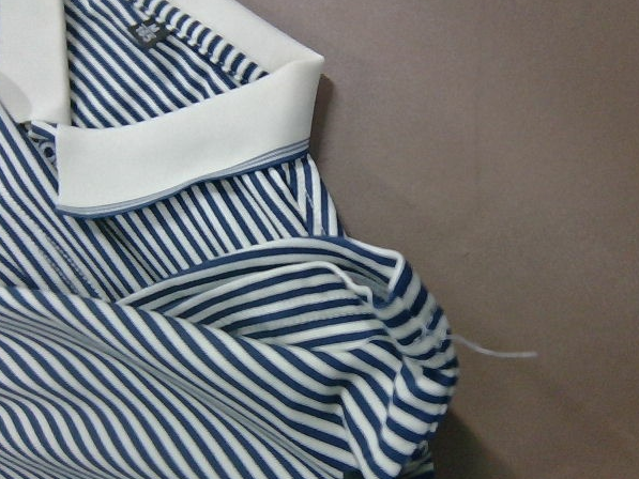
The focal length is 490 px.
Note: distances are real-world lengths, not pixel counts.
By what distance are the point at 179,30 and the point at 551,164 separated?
172 mm

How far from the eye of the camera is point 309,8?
0.723ft

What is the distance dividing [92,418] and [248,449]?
60 millimetres

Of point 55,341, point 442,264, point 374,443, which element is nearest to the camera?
point 374,443

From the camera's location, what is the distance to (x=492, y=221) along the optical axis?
0.20 metres

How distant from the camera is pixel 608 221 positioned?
0.631 feet

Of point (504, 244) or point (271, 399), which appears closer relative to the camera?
point (271, 399)

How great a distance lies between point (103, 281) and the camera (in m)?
0.22

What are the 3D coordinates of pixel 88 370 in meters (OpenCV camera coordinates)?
(-0.083, 0.047, 0.180)

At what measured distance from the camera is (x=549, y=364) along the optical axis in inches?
7.56

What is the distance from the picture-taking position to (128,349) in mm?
171

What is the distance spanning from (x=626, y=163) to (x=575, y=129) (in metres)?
0.02

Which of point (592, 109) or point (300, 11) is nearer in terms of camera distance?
point (592, 109)

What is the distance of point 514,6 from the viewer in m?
0.21

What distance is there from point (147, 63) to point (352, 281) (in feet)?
0.48

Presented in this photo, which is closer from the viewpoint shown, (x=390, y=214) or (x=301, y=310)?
(x=301, y=310)

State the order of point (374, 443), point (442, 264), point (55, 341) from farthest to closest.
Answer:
point (442, 264) → point (55, 341) → point (374, 443)

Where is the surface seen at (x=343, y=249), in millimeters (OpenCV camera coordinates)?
(8, 3, 161)

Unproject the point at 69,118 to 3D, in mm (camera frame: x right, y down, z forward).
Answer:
(-115, -56, 229)

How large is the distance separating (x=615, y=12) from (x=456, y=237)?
113 millimetres

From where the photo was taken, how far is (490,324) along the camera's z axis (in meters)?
0.20

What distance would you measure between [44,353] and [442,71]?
0.19 meters

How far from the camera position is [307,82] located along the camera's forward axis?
205 millimetres
